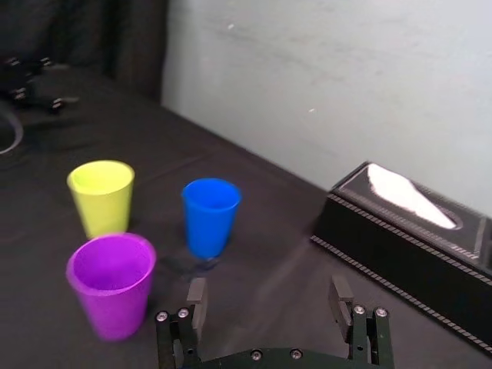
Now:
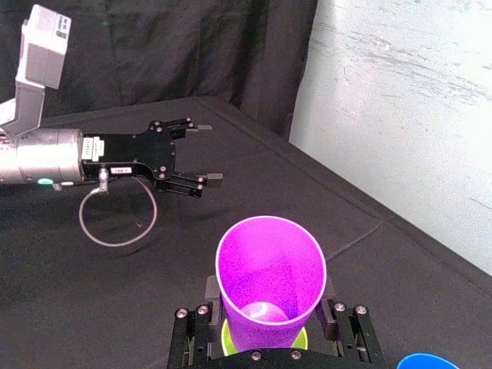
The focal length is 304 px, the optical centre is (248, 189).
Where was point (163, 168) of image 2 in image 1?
[19, 90]
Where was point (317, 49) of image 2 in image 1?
[180, 28]
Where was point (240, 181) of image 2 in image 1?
[106, 126]
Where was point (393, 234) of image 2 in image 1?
[228, 153]
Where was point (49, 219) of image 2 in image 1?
out of view
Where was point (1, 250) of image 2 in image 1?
out of view
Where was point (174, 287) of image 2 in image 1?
[41, 189]
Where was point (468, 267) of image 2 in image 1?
[275, 168]
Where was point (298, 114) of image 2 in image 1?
[172, 88]
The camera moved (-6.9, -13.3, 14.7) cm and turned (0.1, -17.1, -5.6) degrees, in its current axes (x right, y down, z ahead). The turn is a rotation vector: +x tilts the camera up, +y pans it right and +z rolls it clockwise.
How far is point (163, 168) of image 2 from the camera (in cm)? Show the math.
Same point in image 1: (19, 90)
Lens distortion: small
Corrected for the turn = (19, 90) rotated by (-0.1, 17.1, 5.6) degrees = (147, 90)
Parallax in y = 90 - 168 = -78 px
Pixels from centre = 90 - 189 = -99 px
Depth = (focal length × move down - pixels from centre × move ahead) / parallax = (304 × (-13.3) - (-99) × 14.7) / (-78) = (-4043.2 - (-1455.3)) / (-78) = -2587.9 / (-78) = 33.2 cm
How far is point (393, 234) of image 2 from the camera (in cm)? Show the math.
Same point in image 1: (228, 153)
Lens distortion: small
Corrected for the turn = (228, 153) rotated by (-0.1, 17.1, 5.6) degrees = (324, 155)
Parallax in y = 155 - 234 = -79 px
Pixels from centre = 155 - 189 = -34 px
Depth = (focal length × move down - pixels from centre × move ahead) / parallax = (304 × (-13.3) - (-34) × 14.7) / (-79) = (-4043.2 - (-499.8)) / (-79) = -3543.4 / (-79) = 44.9 cm
